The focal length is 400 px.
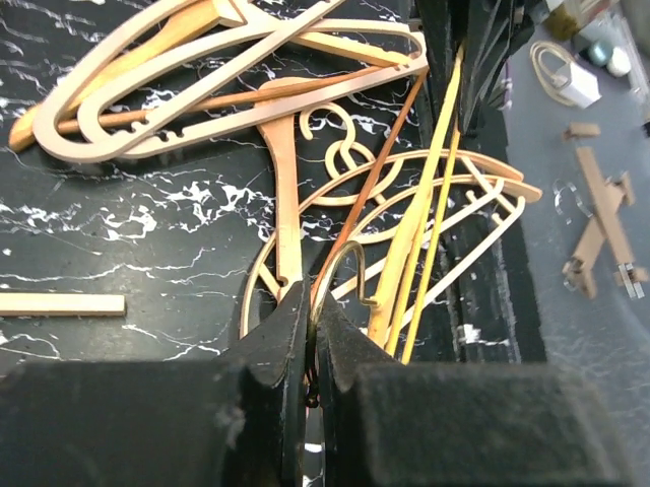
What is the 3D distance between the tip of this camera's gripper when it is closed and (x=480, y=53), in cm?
20.2

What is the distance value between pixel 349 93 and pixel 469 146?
0.646 feet

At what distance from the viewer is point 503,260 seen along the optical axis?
0.50 metres

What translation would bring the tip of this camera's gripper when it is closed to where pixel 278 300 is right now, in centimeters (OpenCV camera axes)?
(-3.1, 2.8, 19.3)

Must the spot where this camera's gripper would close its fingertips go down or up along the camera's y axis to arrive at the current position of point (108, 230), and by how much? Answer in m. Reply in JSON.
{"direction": "up", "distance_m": 0.032}

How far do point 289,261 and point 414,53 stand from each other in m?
0.34

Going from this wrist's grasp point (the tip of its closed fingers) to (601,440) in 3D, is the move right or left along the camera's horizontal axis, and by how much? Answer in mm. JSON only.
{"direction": "right", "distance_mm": 24}

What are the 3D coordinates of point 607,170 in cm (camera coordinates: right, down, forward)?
(48.3, -12.5, 65.5)

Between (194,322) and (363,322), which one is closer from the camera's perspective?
(194,322)

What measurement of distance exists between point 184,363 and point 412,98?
20.27 inches

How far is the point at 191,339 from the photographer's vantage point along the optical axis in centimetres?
33.2

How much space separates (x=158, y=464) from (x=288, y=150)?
389mm

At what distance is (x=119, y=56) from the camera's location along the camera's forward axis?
1.247 ft

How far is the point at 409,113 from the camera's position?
1.688ft

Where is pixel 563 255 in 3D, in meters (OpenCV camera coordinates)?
(0.339, 0.012, 0.545)

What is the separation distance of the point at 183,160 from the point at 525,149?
489mm

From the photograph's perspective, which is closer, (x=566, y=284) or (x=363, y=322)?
(x=363, y=322)

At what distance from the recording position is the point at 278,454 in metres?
0.06

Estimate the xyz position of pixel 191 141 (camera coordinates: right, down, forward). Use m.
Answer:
(-0.115, -0.096, 0.363)

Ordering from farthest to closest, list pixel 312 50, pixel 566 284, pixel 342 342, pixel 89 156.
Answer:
1. pixel 566 284
2. pixel 312 50
3. pixel 89 156
4. pixel 342 342

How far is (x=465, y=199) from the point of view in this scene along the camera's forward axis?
500 millimetres

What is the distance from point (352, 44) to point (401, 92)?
3.52 inches

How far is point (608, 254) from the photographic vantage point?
0.58m

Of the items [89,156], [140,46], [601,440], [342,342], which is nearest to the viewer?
[601,440]

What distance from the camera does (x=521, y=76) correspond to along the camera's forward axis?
64.7cm

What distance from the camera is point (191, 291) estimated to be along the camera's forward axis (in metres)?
0.34
